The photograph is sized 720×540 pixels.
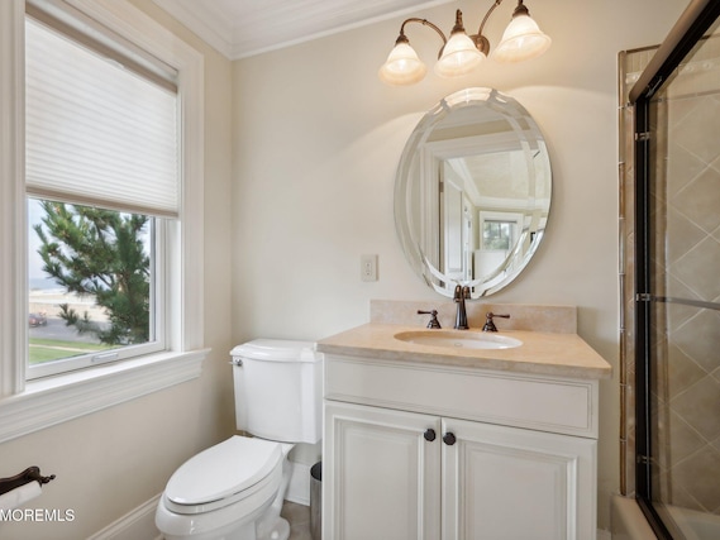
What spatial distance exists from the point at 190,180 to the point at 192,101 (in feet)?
1.23

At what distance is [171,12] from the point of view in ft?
5.51

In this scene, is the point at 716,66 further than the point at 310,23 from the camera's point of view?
No

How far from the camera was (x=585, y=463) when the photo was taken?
39.1 inches

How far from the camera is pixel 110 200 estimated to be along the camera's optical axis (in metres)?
1.47

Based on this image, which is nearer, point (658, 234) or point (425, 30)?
point (658, 234)

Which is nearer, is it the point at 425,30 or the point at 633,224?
the point at 633,224

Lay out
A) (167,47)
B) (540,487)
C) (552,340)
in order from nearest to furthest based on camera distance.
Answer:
(540,487), (552,340), (167,47)

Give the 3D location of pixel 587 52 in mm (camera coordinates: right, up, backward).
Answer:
(856, 819, -1453)

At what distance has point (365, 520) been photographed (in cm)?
122

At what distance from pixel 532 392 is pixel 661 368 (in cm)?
64

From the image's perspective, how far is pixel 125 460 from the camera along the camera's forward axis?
1.50 metres

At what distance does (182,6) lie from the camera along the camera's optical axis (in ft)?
5.62

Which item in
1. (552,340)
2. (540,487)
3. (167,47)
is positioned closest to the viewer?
(540,487)

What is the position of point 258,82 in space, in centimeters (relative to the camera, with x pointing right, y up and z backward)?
(-53, 99, -200)

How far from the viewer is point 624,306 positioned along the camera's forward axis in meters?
1.41

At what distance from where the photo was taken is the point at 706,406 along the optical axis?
1201 millimetres

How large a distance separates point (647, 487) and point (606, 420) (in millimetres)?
235

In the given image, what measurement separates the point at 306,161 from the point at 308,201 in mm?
201

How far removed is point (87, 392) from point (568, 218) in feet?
6.23

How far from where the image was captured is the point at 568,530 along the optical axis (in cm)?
102

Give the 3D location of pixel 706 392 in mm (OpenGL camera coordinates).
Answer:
(1072, -380, -1202)

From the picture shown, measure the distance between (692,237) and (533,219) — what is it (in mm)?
479
